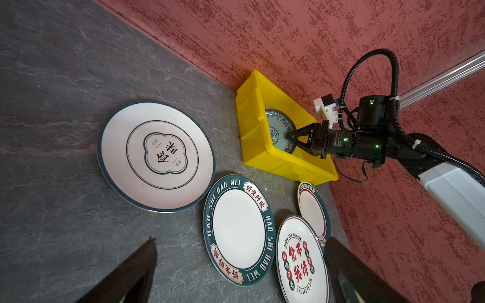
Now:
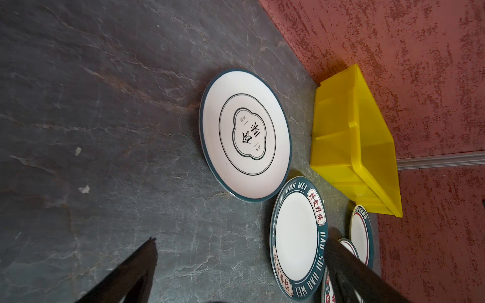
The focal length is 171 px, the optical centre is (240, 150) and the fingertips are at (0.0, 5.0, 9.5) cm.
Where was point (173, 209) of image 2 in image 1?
[86, 244]
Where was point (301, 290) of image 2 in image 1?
[253, 274]
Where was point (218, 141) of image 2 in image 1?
[129, 168]
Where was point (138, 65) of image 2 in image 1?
[19, 125]
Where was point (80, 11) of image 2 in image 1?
out of view
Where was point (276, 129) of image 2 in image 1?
[195, 141]
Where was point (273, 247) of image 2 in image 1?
[211, 245]
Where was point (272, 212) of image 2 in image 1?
[202, 215]
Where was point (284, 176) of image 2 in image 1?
[210, 179]
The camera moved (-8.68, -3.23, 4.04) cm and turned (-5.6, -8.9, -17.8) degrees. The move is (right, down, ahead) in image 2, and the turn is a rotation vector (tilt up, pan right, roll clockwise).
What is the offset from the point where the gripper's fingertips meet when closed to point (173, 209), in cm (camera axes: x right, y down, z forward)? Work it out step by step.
Match in image 1: (86, 244)
Lens distortion: small
Corrected for the turn = (86, 244) rotated by (5.6, 8.9, 17.8) degrees = (117, 175)
Disparity in x = 117 - 173 = -56 px
Pixels from centre = 117 - 240 = -123 px
Depth = (focal length * move right - pixels from centre * move ahead) / disparity = (171 * (-8.68) - (-123) * 4.04) / (-56) = (-1484.28 - (-496.92)) / (-56) = -987.36 / (-56) = 17.6 cm
Right of the camera ~ -7.0 cm
Down from the camera ~ 5.8 cm
Offset = (right, down, depth) - fingertips = (-7.0, 5.8, 17.6) - (0.0, 5.0, 9.5) = (-7.0, 0.8, 8.1) cm
Between the fingers? no
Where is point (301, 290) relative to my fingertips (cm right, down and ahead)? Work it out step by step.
Match in image 1: (253, 274)
Lens distortion: small
Corrected for the turn = (253, 274) rotated by (5.6, 8.9, 17.8) degrees = (244, 253)
Disparity in x = 244 - 301 = -57 px
Pixels from centre = 244 - 240 = 4 px
Depth = (focal length * move right - pixels from centre * move ahead) / disparity = (171 * (-8.68) - 4 * 4.04) / (-57) = (-1484.28 - 16.16) / (-57) = -1500.44 / (-57) = 26.3 cm
Right of the camera ~ 9.4 cm
Down from the camera ~ 20.4 cm
Offset = (right, down, depth) - fingertips = (9.4, 20.4, 26.3) - (0.0, 5.0, 9.5) = (9.4, 15.4, 16.8) cm
Between the fingers? no
